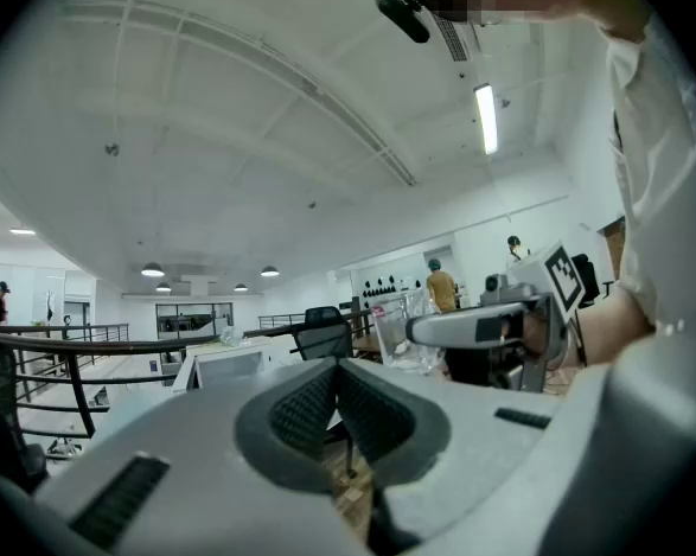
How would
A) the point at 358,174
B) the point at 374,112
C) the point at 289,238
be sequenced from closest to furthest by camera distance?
1. the point at 374,112
2. the point at 358,174
3. the point at 289,238

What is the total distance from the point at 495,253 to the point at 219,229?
21.543ft

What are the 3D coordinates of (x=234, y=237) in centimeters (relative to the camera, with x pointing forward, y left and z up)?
(464.5, 336.6, 117.6)

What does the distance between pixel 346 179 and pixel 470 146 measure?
2.578 metres

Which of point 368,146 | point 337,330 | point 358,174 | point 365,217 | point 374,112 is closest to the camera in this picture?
point 337,330

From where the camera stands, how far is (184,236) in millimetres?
3826

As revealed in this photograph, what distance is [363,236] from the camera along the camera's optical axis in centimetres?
430.1

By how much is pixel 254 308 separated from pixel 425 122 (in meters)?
7.433

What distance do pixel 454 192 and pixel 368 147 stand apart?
200.8 centimetres

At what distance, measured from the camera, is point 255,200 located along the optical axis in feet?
11.236

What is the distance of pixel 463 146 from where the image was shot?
8.521ft

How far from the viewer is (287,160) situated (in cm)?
246.9

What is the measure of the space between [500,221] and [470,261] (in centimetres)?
104.3

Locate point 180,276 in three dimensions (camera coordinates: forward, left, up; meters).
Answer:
(4.844, 5.844, -0.025)

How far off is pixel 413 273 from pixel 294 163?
14.088 feet

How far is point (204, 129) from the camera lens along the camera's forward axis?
1517 mm

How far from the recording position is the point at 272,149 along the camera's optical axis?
221.9 cm

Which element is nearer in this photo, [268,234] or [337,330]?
[337,330]

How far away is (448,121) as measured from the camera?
2058 millimetres

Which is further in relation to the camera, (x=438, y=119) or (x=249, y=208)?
(x=249, y=208)

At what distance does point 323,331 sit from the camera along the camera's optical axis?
4.749 ft

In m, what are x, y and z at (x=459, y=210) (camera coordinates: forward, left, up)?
(3.132, -2.242, 1.328)

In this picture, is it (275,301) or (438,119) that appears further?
(275,301)
